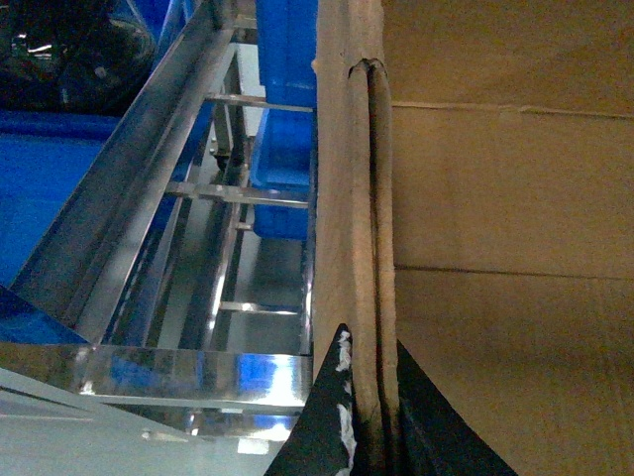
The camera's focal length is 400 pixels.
<question>Which one is deeper in the image, the spot at (615, 378) or the silver shelf at (150, 218)?</question>
<answer>silver shelf at (150, 218)</answer>
<question>What's the distance to the spot at (456, 245) from the camera position, in cm? Number only.</question>
<answer>28.6</answer>
<question>Out of the spot at (485, 123) and the spot at (411, 327), which is closer in?</question>
<answer>spot at (411, 327)</answer>
<question>Please estimate how far the spot at (118, 100) lies from the silver shelf at (150, 218). In cm, please. Number only.</question>
<answer>31.9</answer>
<question>Of the spot at (49, 271) and the spot at (180, 68), which lies nearer to the camera?</question>
<answer>spot at (49, 271)</answer>
